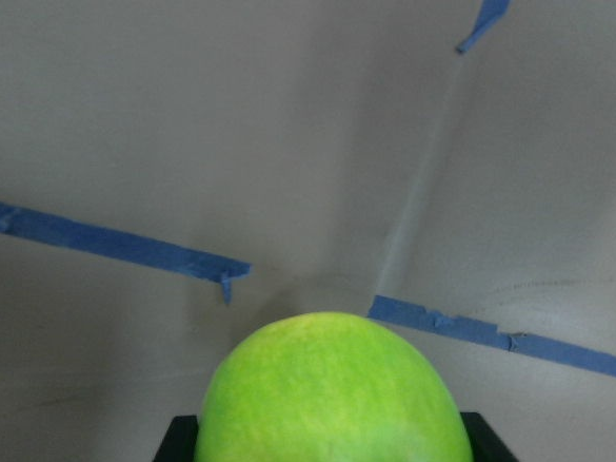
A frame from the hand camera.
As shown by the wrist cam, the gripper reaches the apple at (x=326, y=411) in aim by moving up.
